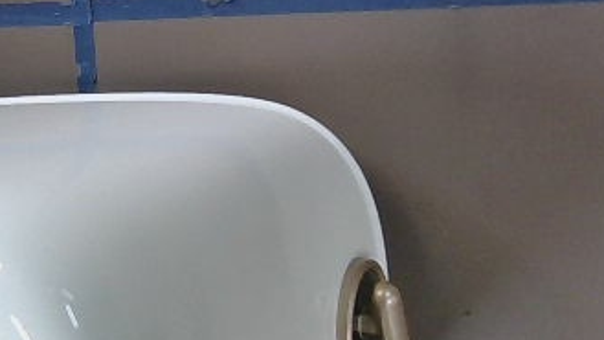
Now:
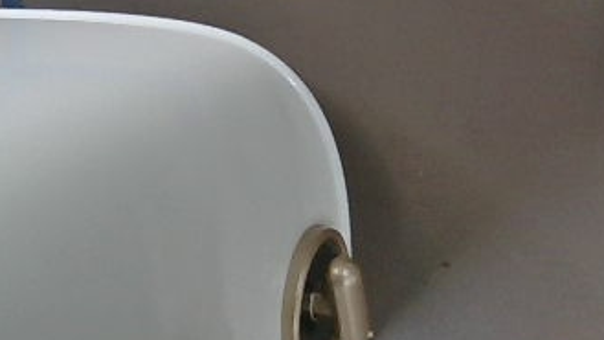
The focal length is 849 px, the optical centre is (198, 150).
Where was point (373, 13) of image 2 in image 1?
[402, 101]
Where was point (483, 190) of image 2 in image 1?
[498, 247]
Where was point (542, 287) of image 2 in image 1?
[550, 331]
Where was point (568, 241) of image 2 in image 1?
[571, 290]
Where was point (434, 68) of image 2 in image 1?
[454, 146]
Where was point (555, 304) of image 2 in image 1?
out of view
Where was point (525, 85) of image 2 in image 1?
[531, 159]
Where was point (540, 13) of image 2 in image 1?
[541, 101]
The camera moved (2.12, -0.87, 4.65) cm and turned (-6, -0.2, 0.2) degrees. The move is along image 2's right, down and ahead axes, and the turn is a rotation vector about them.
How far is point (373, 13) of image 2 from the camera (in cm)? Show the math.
In image 1: (402, 101)
Lens distortion: small
Corrected for the turn = (402, 101) rotated by (6, 0.2, -0.2) degrees = (407, 10)
Parallax in x = 407 - 373 = 34 px
Pixels from centre = 407 - 198 = 209 px
Depth = (focal length * move right - pixels from centre * move ahead) / parallax = (849 * 2.12 - 209 * 4.65) / 34 = (1799.88 - 971.85) / 34 = 828.03 / 34 = 24.4 cm
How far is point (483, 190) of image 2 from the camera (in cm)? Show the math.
In image 1: (498, 247)
Lens distortion: small
Corrected for the turn = (498, 247) rotated by (6, 0.2, -0.2) degrees = (500, 157)
Parallax in y = 157 - 190 = -33 px
Pixels from centre = 157 - 150 = 7 px
Depth = (focal length * move down - pixels from centre * move ahead) / parallax = (849 * (-0.87) - 7 * 4.65) / (-33) = (-738.63 - 32.55) / (-33) = -771.18 / (-33) = 23.4 cm
